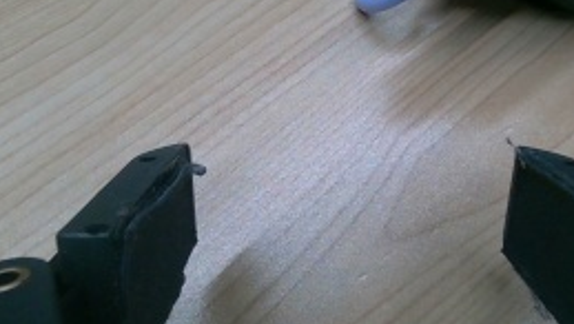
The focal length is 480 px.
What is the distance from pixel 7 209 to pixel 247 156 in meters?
0.07

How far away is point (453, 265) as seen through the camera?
11.0cm

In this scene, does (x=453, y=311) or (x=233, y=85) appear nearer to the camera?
(x=453, y=311)

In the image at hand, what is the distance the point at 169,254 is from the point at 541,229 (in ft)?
0.21

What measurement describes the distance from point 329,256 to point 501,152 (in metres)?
0.05

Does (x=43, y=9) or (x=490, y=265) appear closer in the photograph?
(x=490, y=265)

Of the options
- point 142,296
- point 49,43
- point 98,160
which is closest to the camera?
point 142,296

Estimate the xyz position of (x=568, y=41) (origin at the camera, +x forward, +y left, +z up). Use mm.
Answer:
(138, -84, 36)

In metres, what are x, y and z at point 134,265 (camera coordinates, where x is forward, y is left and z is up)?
(0.071, 0.022, -0.015)

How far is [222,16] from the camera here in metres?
0.16

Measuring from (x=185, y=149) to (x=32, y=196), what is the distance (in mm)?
62

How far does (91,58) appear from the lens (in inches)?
6.13

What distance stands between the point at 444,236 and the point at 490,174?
21mm

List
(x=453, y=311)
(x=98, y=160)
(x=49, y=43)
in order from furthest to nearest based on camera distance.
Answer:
(x=49, y=43)
(x=98, y=160)
(x=453, y=311)

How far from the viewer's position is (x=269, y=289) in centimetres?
11.3

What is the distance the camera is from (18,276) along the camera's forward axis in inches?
2.63

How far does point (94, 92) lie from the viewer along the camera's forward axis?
14.8cm

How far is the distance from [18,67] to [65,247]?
11.4 cm

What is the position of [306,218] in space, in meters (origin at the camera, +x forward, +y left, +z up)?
(0.120, -0.005, -0.014)

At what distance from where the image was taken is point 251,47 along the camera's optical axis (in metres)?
0.15

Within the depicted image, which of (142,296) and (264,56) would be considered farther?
(264,56)

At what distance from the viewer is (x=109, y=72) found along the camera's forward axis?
0.498 feet

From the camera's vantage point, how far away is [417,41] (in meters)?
0.14
